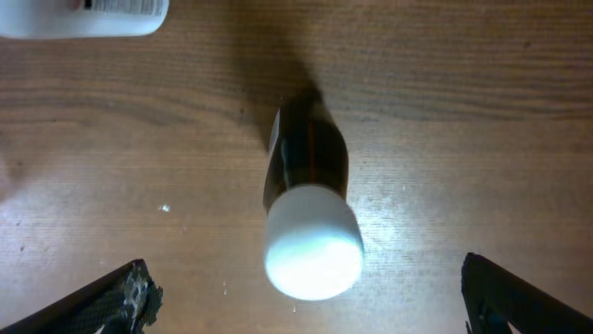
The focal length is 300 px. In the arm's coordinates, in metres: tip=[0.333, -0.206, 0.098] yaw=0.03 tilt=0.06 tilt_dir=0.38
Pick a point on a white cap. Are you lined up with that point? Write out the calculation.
White cap: at (310, 231)
Going straight down, the gripper lands at: (293, 276)
Gap right in the image ≈ 0.005 m
Gap up in the image ≈ 0.022 m
Image right, in the arm's axes = (cos(yaw), sin(yaw)) = (cos(0.03), sin(0.03)) = (1.000, 0.030)
Image up, in the arm's axes = (-sin(yaw), cos(yaw)) = (-0.030, 1.000)
Move = gap right × image right + gap up × image up = 0.005 × (1.000, 0.030) + 0.022 × (-0.030, 1.000) = (0.004, 0.022) m
Goal = tip + move = (0.333, -0.206) + (0.004, 0.022) = (0.337, -0.184) m
Distance to move = √(0.004² + 0.022²) = 0.022 m
Lined up (within 0.02 m)? 0.022 ≥ 0.02, so no
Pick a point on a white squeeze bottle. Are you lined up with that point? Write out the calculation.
White squeeze bottle: at (88, 14)
Going straight down, the gripper lands at: (293, 276)
Gap right in the image ≈ -0.062 m
Gap up in the image ≈ 0.075 m
Image right, in the arm's axes = (cos(yaw), sin(yaw)) = (cos(0.03), sin(0.03)) = (1.000, 0.030)
Image up, in the arm's axes = (-sin(yaw), cos(yaw)) = (-0.030, 1.000)
Move = gap right × image right + gap up × image up = -0.062 × (1.000, 0.030) + 0.075 × (-0.030, 1.000) = (-0.064, 0.073) m
Goal = tip + move = (0.333, -0.206) + (-0.064, 0.073) = (0.269, -0.133) m
Distance to move = √((-0.064)² + 0.073²) = 0.097 m
Lined up (within 0.02 m)? 0.097 ≥ 0.02, so no
